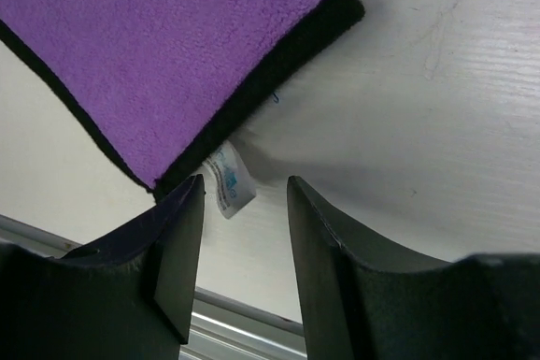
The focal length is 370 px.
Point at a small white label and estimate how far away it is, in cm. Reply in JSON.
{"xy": [235, 186], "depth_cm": 15.0}
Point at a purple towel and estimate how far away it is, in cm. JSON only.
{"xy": [163, 21], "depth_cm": 14.5}
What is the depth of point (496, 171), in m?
0.124
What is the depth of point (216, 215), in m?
0.188
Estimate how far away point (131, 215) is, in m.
0.218
